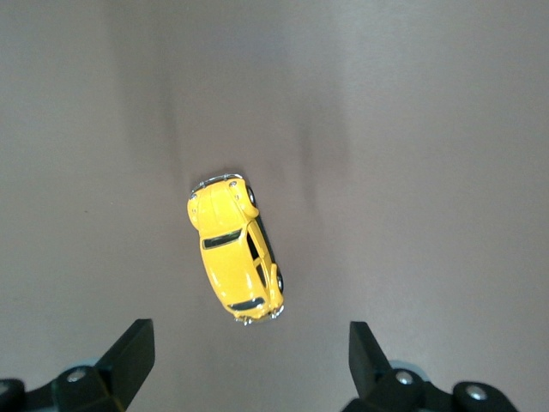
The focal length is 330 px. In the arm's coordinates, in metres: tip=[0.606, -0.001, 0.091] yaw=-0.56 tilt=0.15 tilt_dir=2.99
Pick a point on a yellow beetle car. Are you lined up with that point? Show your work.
Yellow beetle car: at (244, 276)
Going straight down, the gripper lands at: (276, 269)
Offset right in the picture ≈ -0.018 m
Offset up in the picture ≈ 0.003 m
Picture right, in the arm's axes = (cos(yaw), sin(yaw)) = (cos(-0.56), sin(-0.56)) = (0.847, -0.531)
Picture up, in the arm's axes = (-sin(yaw), cos(yaw)) = (0.531, 0.847)
Move = offset right * picture right + offset up * picture up = -0.018 * (0.847, -0.531) + 0.003 * (0.531, 0.847) = (-0.014, 0.012) m
Target = tip + move = (0.606, -0.001) + (-0.014, 0.012) = (0.592, 0.011) m
Length of the move = sqrt((-0.014)^2 + 0.012^2) = 0.018 m
Lined up (within 0.02 m)? 0.018 < 0.02, so yes
